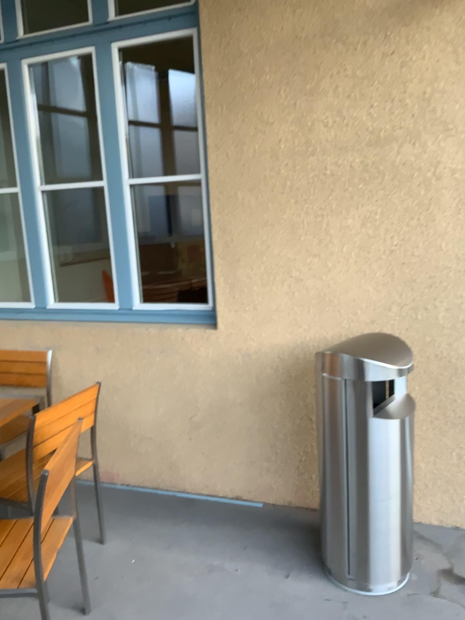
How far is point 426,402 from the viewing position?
2533 millimetres

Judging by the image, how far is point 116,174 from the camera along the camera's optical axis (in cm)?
302

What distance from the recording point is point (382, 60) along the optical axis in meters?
2.33

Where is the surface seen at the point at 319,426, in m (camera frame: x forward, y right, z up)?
(2.31, 0.39, -0.55)

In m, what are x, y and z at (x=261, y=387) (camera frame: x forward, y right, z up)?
(2.81, 0.16, -0.46)

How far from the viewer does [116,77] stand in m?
2.95

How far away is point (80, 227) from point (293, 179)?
109 inches

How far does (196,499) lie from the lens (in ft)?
9.80

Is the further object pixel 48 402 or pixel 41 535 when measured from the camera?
pixel 48 402

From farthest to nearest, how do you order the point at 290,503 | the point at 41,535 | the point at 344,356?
1. the point at 290,503
2. the point at 344,356
3. the point at 41,535

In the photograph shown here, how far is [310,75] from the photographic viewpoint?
2436 mm

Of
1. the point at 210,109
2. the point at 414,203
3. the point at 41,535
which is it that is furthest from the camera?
the point at 210,109

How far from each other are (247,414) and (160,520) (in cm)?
73

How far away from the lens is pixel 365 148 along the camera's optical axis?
7.93 feet

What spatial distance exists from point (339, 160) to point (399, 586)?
6.30ft

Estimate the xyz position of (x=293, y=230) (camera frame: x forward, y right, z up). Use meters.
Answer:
(2.60, 0.31, 0.37)

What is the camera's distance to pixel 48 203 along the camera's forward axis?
4.61 metres

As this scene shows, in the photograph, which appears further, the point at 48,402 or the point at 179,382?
the point at 48,402

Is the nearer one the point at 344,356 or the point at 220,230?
the point at 344,356

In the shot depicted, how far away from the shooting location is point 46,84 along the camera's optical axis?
14.6 feet

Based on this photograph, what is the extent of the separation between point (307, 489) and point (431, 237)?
147 centimetres

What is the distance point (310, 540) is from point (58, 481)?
53.6 inches

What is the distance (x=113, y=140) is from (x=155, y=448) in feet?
5.96
